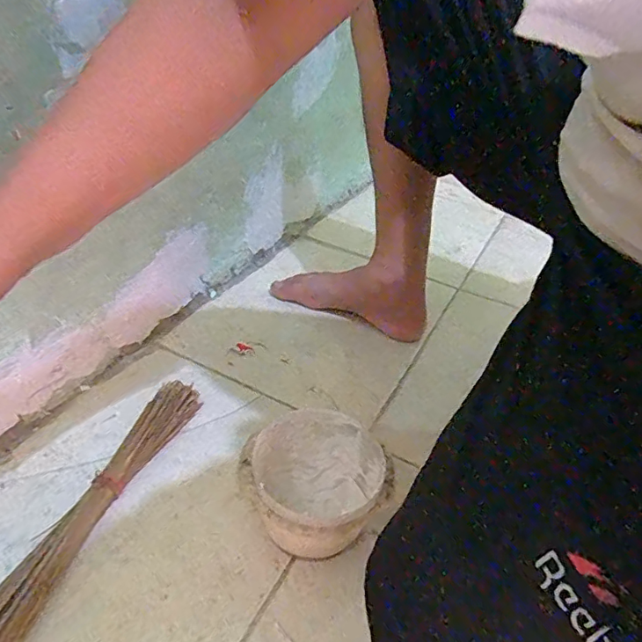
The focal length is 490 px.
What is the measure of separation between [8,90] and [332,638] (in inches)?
20.85

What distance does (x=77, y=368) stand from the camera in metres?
0.584

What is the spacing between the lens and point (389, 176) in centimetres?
64.1

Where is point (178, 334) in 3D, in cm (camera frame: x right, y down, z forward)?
(-19.9, 1.9, 68.6)

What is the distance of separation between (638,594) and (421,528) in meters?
0.123

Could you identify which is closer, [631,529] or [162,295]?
[631,529]

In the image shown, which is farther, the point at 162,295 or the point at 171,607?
the point at 162,295

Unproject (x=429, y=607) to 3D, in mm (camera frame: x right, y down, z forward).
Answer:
(62, 164, 282)

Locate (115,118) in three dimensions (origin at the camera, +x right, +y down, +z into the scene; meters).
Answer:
(-0.131, -0.130, 0.315)

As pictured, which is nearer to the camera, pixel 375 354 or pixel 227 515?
pixel 227 515

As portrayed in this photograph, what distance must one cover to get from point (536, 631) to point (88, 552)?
36.8cm

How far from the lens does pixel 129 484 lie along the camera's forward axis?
0.490 m

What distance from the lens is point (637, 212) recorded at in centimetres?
31.5

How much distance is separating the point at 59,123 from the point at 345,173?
31.93 inches

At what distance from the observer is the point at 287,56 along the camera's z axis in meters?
0.345

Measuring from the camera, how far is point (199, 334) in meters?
0.688

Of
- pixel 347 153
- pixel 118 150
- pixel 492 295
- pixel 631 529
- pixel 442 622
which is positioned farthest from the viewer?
pixel 347 153

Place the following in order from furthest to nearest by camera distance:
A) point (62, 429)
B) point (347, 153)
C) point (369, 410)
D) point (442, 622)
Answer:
1. point (347, 153)
2. point (369, 410)
3. point (62, 429)
4. point (442, 622)

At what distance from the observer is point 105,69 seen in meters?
0.302

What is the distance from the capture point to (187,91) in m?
0.327

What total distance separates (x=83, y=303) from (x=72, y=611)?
308 millimetres

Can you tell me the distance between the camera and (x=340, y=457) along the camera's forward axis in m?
0.493

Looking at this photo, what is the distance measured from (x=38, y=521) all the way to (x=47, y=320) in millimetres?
200
